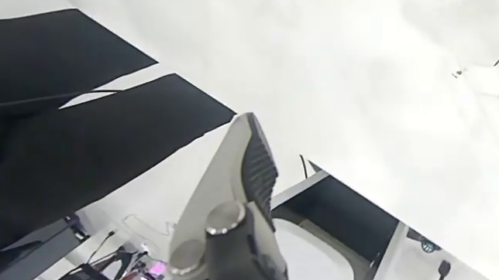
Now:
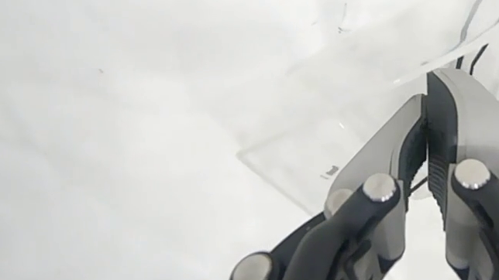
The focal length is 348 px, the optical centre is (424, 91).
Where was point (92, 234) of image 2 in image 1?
[301, 97]
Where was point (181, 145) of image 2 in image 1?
[376, 36]
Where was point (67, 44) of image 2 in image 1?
out of view
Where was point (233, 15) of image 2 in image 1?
out of view
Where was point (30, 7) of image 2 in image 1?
out of view
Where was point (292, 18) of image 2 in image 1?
out of view
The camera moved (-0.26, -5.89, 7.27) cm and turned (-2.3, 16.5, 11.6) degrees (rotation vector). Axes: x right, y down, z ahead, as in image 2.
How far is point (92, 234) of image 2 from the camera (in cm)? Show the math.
Same point in image 1: (301, 97)
Lens distortion: small
Corrected for the turn = (301, 97) rotated by (2.3, -16.5, -11.6) degrees = (176, 123)
Shift in y = 123 - 234 = -111 px
Pixels from centre = 123 - 91 = 32 px
Depth = (focal length * move down - pixels from centre * move ahead) / shift = (348 * (-5.89) - 32 * 7.27) / (-111) = (-2049.72 - 232.64) / (-111) = -2282.36 / (-111) = 20.6 cm
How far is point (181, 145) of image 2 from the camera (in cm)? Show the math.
Same point in image 1: (376, 36)
Lens distortion: small
Corrected for the turn = (376, 36) rotated by (2.3, -16.5, -11.6) degrees = (253, 39)
Shift in y = 39 - 145 = -106 px
Pixels from centre = 39 - 91 = -52 px
Depth = (focal length * move down - pixels from centre * move ahead) / shift = (348 * (-5.89) - (-52) * 7.27) / (-106) = (-2049.72 - (-378.04)) / (-106) = -1671.68 / (-106) = 15.8 cm
